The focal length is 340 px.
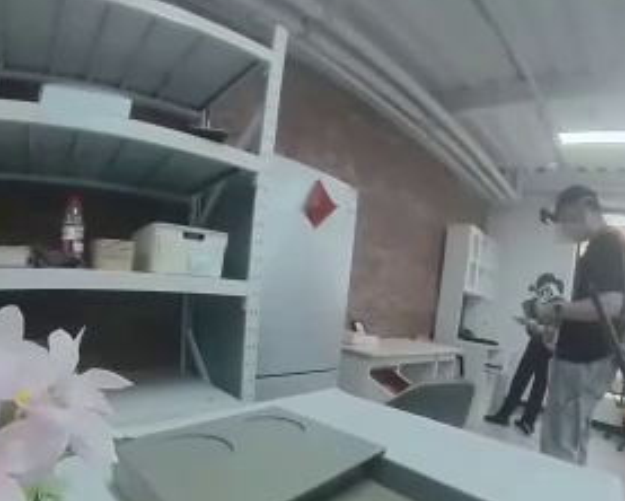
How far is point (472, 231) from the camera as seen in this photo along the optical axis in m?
3.408

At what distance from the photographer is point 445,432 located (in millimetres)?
512

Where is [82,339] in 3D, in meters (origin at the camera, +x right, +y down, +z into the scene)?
(-1.007, 0.322, 1.287)

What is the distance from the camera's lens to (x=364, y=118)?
2.728 meters

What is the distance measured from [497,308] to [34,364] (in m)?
4.652

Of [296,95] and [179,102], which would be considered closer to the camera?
[179,102]

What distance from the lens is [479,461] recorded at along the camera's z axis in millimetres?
400

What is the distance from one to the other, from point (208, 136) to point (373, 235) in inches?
72.45

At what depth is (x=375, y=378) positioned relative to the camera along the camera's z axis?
1.834 metres

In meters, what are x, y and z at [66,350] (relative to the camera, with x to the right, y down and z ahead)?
(-0.142, 0.048, 0.164)

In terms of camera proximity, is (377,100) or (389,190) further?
(389,190)

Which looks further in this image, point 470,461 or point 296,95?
point 296,95

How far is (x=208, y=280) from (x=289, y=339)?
1.544 feet

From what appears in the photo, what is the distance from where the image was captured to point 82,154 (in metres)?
1.069

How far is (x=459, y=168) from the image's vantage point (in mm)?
3561

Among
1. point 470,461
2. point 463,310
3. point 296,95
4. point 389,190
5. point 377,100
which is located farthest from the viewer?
point 463,310

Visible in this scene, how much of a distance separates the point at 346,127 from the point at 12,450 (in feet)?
8.826

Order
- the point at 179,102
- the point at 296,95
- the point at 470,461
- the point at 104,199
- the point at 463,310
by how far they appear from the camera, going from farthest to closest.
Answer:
the point at 463,310 > the point at 296,95 > the point at 179,102 > the point at 104,199 > the point at 470,461

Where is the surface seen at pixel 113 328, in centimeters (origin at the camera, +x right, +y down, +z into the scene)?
(-89.8, 30.0, 138.7)

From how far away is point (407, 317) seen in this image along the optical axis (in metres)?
3.057

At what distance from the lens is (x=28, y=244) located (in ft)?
3.896

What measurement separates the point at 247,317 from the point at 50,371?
1026 millimetres

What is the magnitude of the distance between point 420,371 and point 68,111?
100.22 inches
